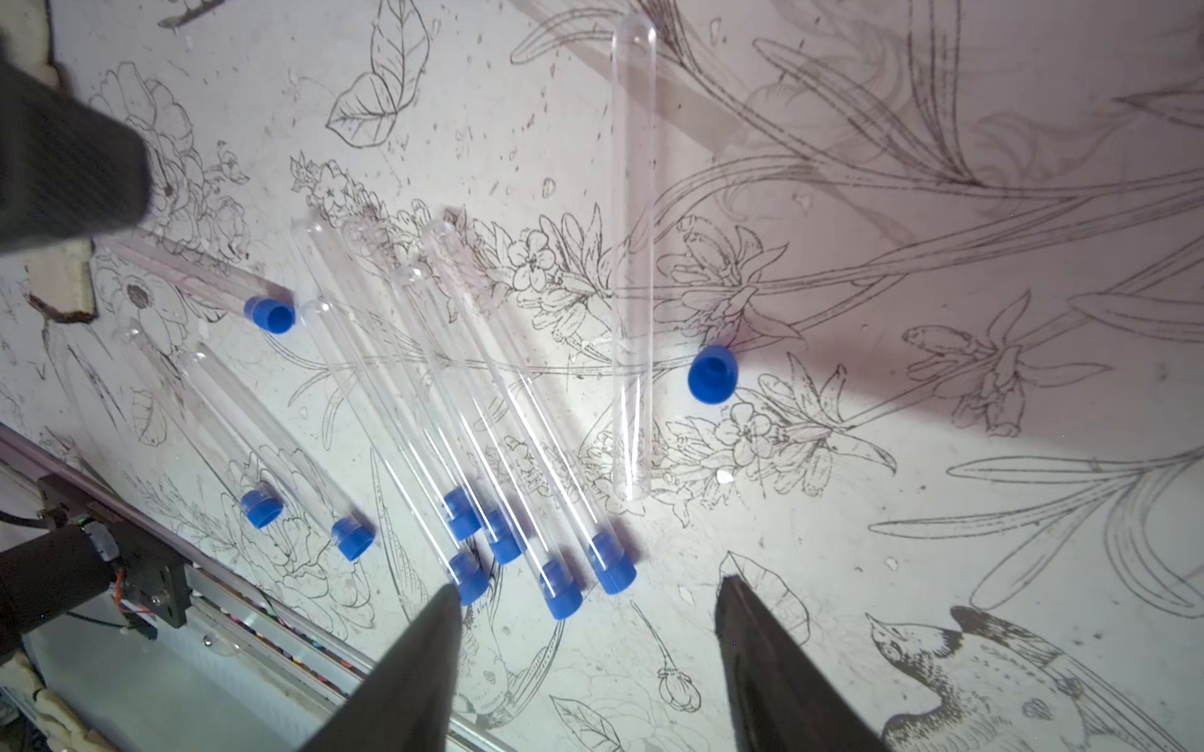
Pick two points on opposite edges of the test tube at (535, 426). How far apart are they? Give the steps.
Real size ≈ 16.2 cm
Endpoints: (428, 224), (622, 590)
Size in pixels = sqrt((622 - 428)^2 + (590 - 224)^2) = 414 px
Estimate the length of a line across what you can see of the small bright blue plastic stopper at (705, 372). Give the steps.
Real size ≈ 1.5 cm
Endpoints: (689, 369), (737, 379)
Size in pixels = sqrt((737 - 689)^2 + (379 - 369)^2) = 49 px
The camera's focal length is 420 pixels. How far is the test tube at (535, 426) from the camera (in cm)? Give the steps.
Distance from the camera = focal length * real size / size in pixels = 420 * 16.2 / 414 = 16.4 cm
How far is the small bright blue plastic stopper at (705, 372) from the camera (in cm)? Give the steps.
Distance from the camera = focal length * real size / size in pixels = 420 * 1.5 / 49 = 12.9 cm
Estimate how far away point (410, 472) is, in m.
0.221
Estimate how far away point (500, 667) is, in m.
0.234
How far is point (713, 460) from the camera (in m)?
0.159
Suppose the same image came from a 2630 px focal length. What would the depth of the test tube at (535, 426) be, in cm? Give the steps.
Distance from the camera = focal length * real size / size in pixels = 2630 * 16.2 / 414 = 102.9 cm
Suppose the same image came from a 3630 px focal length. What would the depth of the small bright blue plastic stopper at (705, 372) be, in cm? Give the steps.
Distance from the camera = focal length * real size / size in pixels = 3630 * 1.5 / 49 = 111.1 cm
